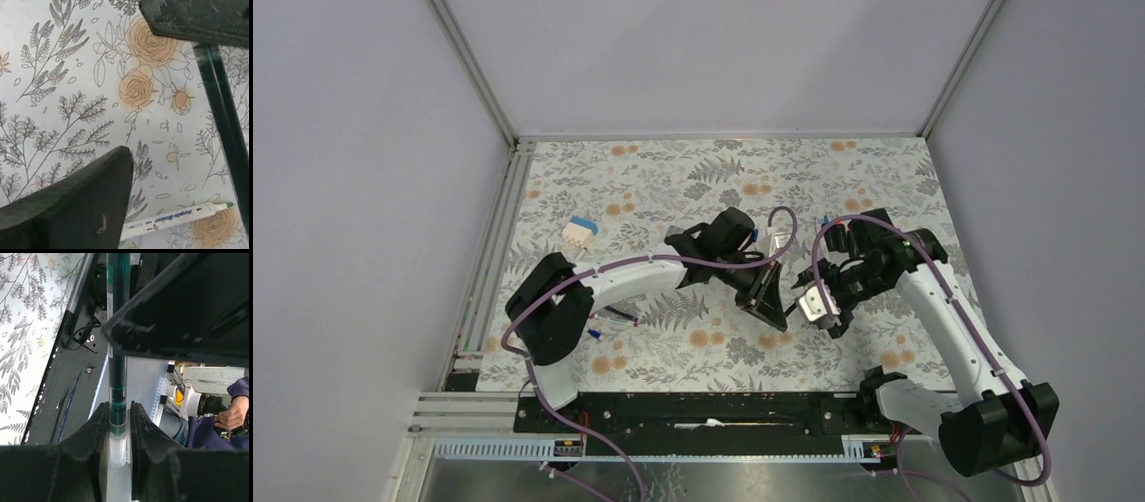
Q1. From this vantage point, how far off is the spot at pixel column 4, row 97? [centimetres]
A1. 29.3 cm

Q2. Can you tell how far the spot at pixel column 62, row 85 is from the camera? [centimetres]
A2. 29.7 cm

Q3. What's the camera depth reading for the pen @ column 230, row 130? [centimetres]
A3. 13.9 cm

Q4. Tell me how far into the scene the spot at pixel column 246, row 188 sits, measured from the camera. [centimetres]
A4. 14.2 cm

Q5. The spot at pixel column 212, row 81 vs the spot at pixel column 110, row 144, which is nearer the lens?
A5. The spot at pixel column 212, row 81

